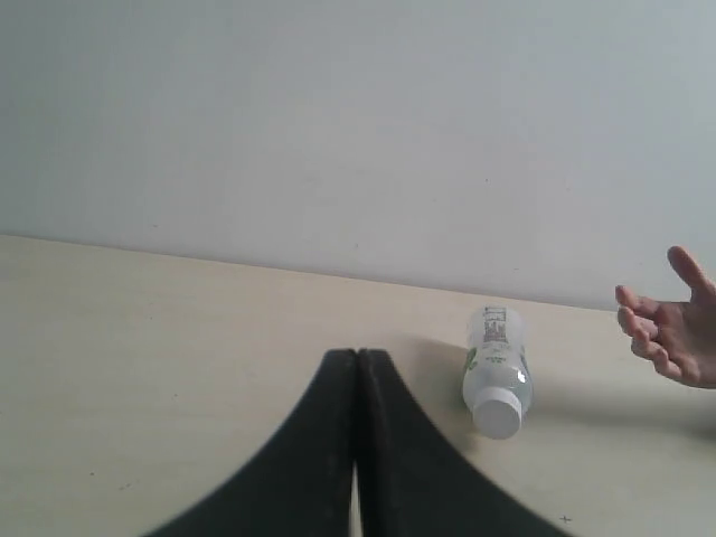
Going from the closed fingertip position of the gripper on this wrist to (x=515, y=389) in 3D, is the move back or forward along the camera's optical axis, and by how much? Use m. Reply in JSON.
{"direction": "forward", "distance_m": 0.340}

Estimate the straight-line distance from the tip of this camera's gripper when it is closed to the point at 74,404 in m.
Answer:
0.376

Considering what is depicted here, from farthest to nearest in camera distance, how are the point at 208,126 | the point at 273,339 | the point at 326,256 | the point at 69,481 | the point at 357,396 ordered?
the point at 326,256
the point at 208,126
the point at 273,339
the point at 69,481
the point at 357,396

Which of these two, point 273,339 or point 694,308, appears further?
point 273,339

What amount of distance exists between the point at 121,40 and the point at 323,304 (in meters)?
0.359

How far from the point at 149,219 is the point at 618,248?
64.9cm

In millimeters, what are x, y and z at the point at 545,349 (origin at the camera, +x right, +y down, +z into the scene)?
(230, 129, 673)

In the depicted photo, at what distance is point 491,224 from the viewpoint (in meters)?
0.756

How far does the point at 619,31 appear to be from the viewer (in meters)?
0.668

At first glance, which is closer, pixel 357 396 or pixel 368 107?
pixel 357 396

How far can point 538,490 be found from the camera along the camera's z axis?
0.439m

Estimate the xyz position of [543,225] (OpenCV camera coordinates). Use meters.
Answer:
(0.261, -0.025, 0.770)

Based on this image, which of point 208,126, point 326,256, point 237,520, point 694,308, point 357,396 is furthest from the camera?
point 326,256

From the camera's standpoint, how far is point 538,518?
63mm

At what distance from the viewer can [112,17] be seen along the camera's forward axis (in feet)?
1.880

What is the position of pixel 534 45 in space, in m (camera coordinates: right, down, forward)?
(0.211, -0.235, 0.658)

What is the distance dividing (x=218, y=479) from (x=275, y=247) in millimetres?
369

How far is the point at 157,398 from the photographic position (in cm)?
44.2

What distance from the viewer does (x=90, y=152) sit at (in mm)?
628

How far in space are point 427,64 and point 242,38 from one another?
213 millimetres

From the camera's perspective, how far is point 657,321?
49.3 cm

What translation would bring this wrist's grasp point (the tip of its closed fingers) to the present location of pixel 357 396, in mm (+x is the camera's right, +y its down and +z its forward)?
(-1, -5, -24)

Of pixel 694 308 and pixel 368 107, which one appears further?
pixel 368 107

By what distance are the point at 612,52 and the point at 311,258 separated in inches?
17.84

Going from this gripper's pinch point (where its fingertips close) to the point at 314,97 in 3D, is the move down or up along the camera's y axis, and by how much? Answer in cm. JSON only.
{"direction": "up", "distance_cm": 20.1}

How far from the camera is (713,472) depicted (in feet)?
1.681

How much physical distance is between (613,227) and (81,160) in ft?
2.302
